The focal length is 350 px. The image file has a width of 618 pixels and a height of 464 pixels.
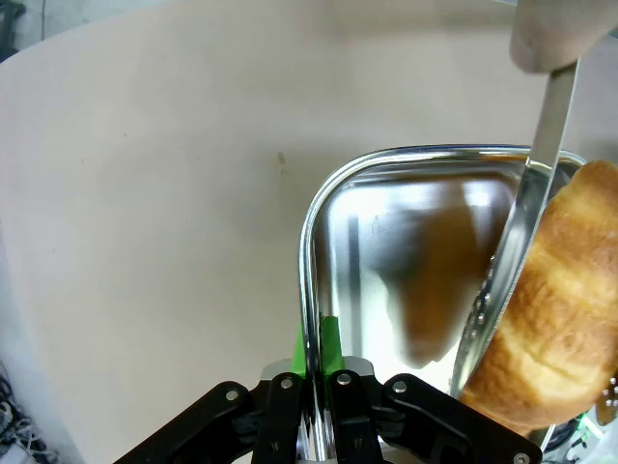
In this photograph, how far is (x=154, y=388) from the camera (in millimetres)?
324

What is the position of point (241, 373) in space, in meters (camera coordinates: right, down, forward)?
(-0.068, 0.137, 0.330)

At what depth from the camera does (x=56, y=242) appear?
28.9 centimetres

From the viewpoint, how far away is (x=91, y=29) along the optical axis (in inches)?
10.13

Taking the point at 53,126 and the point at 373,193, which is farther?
the point at 53,126

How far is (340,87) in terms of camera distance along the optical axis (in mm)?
295

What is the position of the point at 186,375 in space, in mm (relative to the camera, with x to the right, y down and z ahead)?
(-125, 141, 325)

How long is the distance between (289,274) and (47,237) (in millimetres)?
252

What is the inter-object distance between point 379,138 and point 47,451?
62.3 cm

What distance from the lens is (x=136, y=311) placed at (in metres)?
0.309

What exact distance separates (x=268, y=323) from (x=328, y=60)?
0.251m

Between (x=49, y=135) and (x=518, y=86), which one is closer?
(x=49, y=135)

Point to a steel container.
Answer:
(406, 251)

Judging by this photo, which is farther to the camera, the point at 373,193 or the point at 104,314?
the point at 104,314

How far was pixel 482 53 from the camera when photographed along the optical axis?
0.302m

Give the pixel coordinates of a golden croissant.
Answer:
(555, 300)

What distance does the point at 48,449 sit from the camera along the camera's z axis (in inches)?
13.47

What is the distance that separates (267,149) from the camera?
0.298 m

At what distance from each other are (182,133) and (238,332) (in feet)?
0.625
